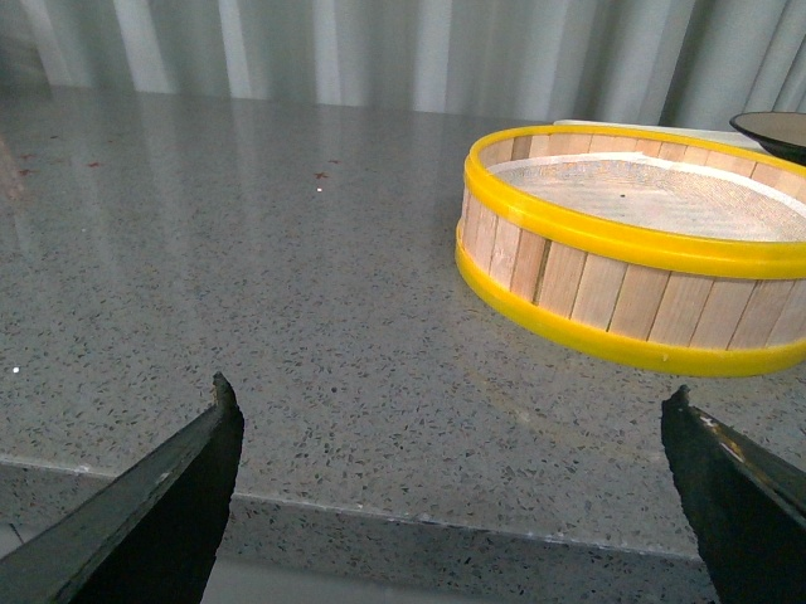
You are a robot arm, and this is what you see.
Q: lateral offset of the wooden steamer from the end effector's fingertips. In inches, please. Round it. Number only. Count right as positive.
+4

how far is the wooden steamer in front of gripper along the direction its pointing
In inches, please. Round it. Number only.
4

